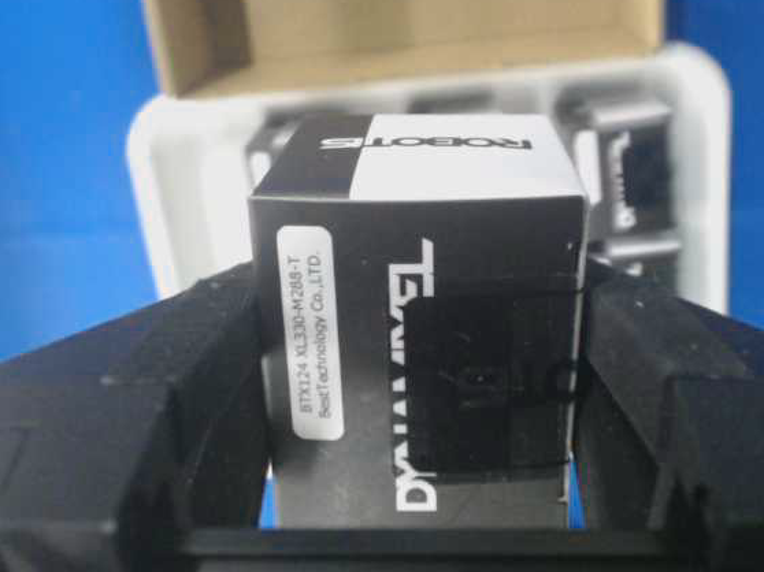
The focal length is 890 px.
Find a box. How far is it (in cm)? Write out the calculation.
Location: (418, 240)
Edges: (263, 321), (578, 321)
Span in the image = 578 - 263 = 315 px
Physical span ≈ 4.4 cm
Depth = focal length × physical span / span in the image = 890 × 4.4 / 315 = 12.4 cm
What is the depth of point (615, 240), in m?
0.436
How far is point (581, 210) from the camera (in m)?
0.116
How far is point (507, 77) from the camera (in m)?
0.423
